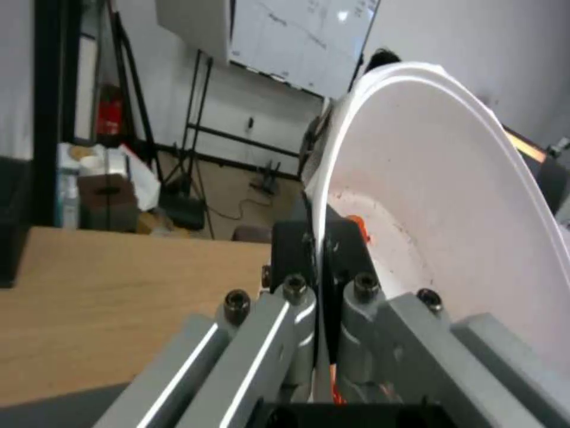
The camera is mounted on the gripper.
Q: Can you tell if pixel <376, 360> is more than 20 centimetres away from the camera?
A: no
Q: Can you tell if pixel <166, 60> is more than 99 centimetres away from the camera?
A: yes
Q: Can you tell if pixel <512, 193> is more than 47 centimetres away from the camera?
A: no
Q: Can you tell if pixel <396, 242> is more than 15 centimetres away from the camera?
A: yes
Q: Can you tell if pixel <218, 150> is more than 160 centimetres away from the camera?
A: yes
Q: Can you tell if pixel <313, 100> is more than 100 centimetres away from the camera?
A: yes
